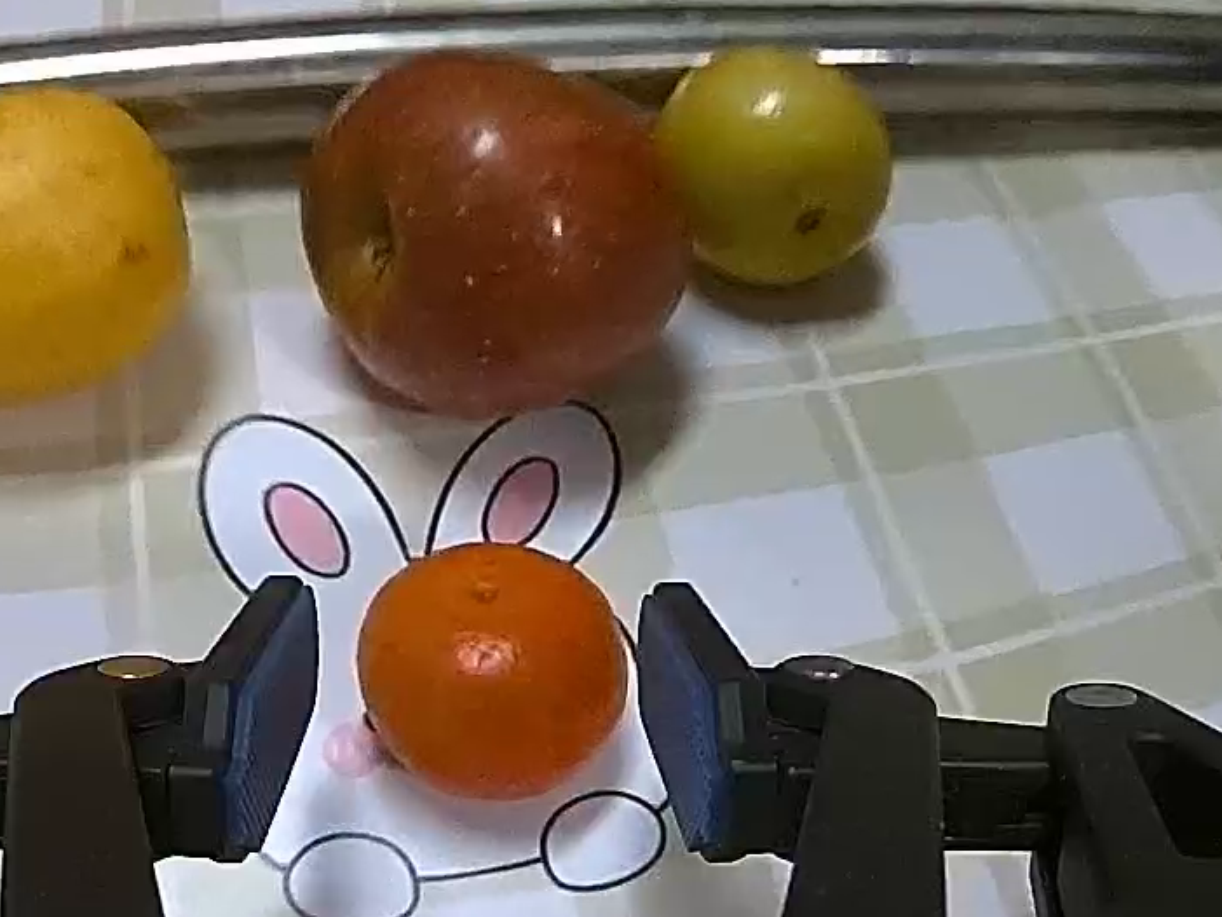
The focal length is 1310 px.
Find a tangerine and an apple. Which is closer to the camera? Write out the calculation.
Tangerine: pixel (490, 651), depth ≈ 16.9 cm
Apple: pixel (490, 211), depth ≈ 20.0 cm
Compare the depths: 16.9 < 20.0
Closer: tangerine
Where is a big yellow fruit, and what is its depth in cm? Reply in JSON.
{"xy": [16, 243], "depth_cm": 19.9}
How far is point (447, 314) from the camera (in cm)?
20.4
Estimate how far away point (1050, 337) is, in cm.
25.6
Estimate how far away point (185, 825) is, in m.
0.098
